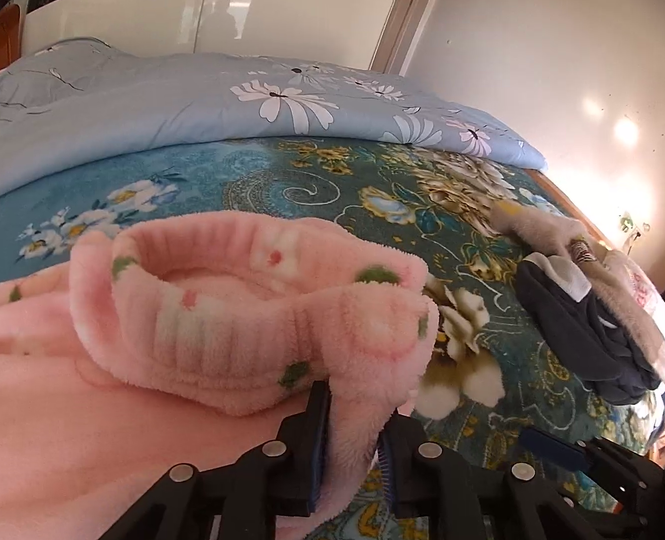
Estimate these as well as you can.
> Say the depth of the spot at (571,102). Use mm.
Looks like 745 millimeters.
> What's nearer the camera in this picture, the spot at (238,532) or the spot at (264,461)?
Pretty sure it's the spot at (238,532).
> What's the camera's distance to the spot at (191,476), in mm?
The camera is 59 millimeters from the spot at (191,476).
> How far into the scene is the spot at (210,490), counting from the camera, in mm?
I'd estimate 59 millimeters.
> How far away from the viewer does the spot at (277,482) sit, in mm?
I'd estimate 63 millimeters.
> From the camera, how far is the spot at (489,489), in mm?
Its depth is about 57 millimeters.
